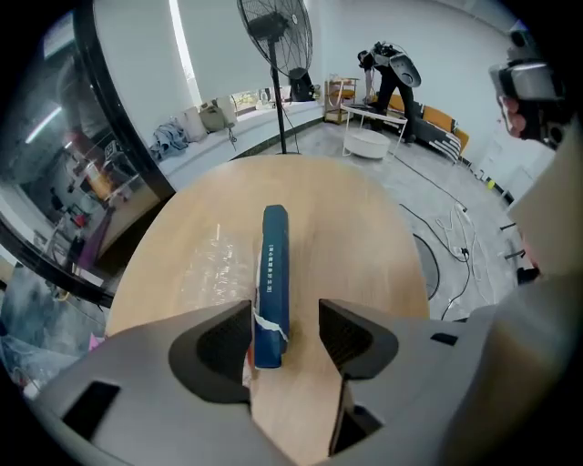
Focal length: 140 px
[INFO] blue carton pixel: [272, 273]
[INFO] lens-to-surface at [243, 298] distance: 144 mm
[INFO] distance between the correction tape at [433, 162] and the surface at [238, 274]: no correction tape in this image
